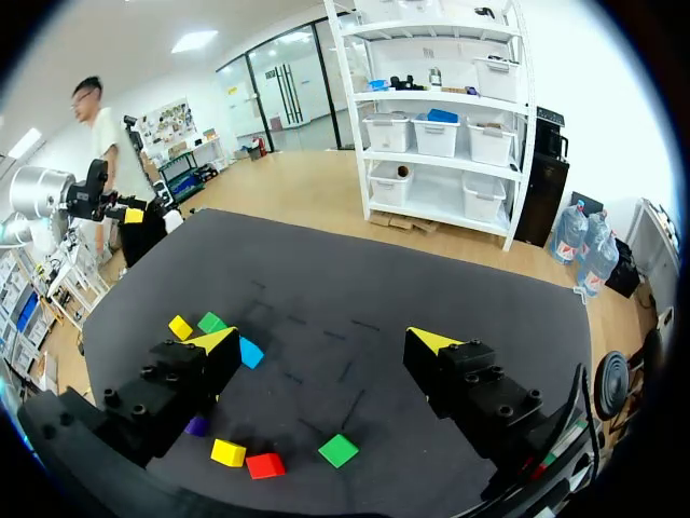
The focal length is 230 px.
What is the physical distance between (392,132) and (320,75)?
7.702 feet

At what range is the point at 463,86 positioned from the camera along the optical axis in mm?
1090

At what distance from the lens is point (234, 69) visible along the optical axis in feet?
9.594

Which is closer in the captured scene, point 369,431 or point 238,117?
point 369,431

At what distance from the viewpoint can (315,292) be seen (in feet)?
1.252

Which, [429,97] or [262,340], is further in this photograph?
[429,97]

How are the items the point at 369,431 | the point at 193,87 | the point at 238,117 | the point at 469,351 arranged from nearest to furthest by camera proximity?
the point at 469,351 < the point at 369,431 < the point at 193,87 < the point at 238,117

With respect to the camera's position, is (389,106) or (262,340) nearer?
(262,340)

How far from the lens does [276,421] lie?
22.3 cm

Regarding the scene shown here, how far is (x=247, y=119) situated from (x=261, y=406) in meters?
4.625

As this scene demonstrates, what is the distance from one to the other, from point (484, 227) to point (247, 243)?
145.5 cm

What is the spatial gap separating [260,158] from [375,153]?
325.6 centimetres

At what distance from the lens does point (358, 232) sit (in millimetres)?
1720

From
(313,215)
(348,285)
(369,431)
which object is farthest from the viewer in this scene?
(313,215)

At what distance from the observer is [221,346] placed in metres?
0.087

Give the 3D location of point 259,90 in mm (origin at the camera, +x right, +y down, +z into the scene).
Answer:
(-1239, -2828, 3137)

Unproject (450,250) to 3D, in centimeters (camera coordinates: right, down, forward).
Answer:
(80.5, -0.1, 138.0)

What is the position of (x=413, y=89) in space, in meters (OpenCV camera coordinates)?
(0.549, -1.064, 1.145)

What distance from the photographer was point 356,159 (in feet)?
9.717

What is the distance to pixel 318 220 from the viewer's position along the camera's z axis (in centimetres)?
194.4

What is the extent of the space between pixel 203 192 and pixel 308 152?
1.887m

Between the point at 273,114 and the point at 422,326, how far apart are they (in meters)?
4.177

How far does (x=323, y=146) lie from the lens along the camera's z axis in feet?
11.467
